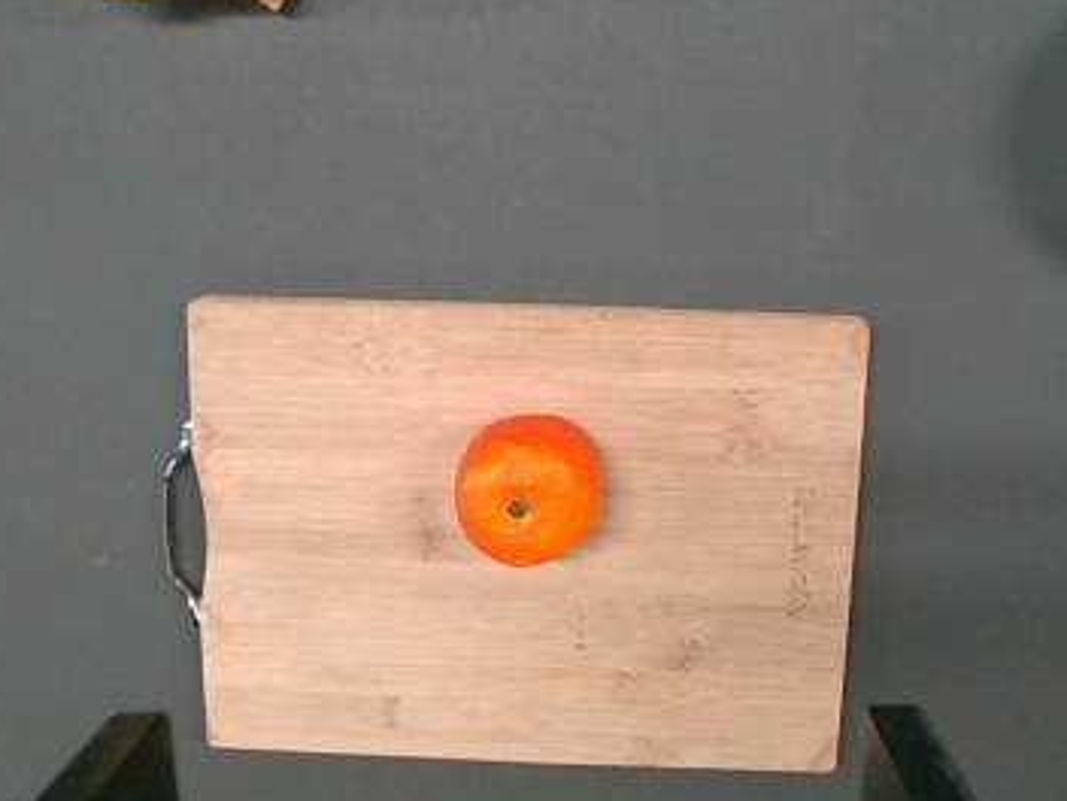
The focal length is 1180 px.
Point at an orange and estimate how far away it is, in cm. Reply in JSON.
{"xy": [531, 465], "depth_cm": 52.9}
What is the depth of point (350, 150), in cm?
57.0
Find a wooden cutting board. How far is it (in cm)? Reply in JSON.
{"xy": [680, 644], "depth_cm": 60.1}
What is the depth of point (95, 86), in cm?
56.8
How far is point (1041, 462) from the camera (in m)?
0.590
